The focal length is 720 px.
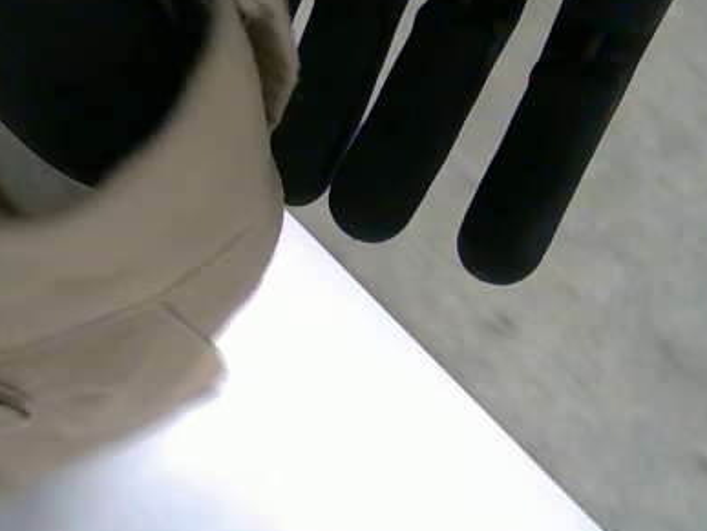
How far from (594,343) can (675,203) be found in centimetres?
13.9

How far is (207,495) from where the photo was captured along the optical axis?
0.378 m

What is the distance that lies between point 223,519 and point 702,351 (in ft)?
1.464

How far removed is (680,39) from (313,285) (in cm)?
37.5

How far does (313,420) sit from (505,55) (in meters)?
0.390

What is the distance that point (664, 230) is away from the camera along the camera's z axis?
0.636 m

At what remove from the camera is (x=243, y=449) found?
0.426 meters

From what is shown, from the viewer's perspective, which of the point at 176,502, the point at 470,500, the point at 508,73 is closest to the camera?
the point at 176,502

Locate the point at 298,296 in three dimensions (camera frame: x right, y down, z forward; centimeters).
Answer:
(-5.0, 2.7, 63.8)

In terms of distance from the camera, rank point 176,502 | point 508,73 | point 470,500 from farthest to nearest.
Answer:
point 508,73 → point 470,500 → point 176,502

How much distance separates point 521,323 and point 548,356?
1.51 inches

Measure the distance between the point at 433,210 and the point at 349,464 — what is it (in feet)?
1.027

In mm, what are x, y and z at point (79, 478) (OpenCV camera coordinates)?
(-130, 102, 332)

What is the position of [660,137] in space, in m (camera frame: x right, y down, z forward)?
(0.257, -0.108, 0.632)

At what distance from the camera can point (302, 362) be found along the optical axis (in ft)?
1.807

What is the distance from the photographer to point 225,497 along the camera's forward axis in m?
0.386

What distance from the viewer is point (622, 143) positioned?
64.5cm

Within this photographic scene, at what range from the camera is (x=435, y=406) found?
0.646 meters

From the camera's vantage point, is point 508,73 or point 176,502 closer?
point 176,502

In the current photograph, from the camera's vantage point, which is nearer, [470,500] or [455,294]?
[470,500]

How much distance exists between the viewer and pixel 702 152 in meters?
0.620

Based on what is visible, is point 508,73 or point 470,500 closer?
point 470,500

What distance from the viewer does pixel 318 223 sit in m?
0.779
